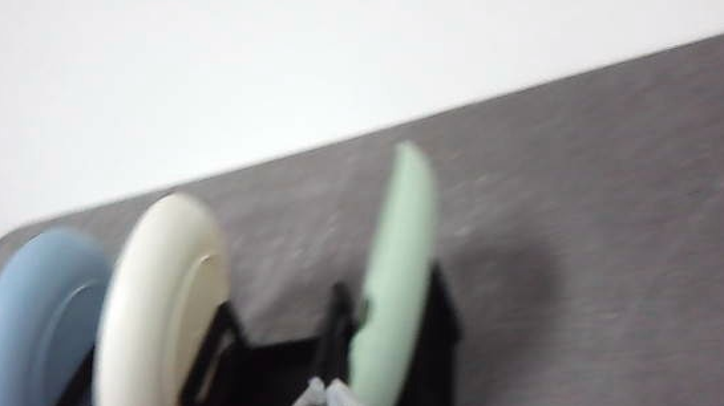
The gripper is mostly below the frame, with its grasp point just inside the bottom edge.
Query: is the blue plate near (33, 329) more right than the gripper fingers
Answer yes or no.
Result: no
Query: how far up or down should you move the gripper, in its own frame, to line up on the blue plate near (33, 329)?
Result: down 10.6 centimeters
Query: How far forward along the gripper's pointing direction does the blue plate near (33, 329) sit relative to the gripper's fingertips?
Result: 26.0 centimeters
